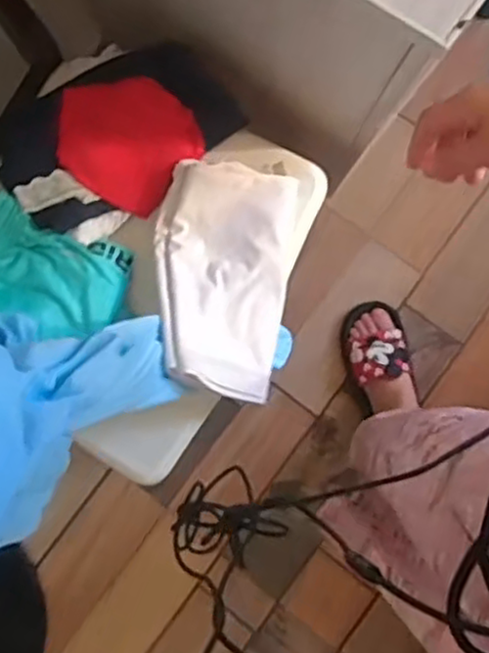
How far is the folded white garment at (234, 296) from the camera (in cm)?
79.4
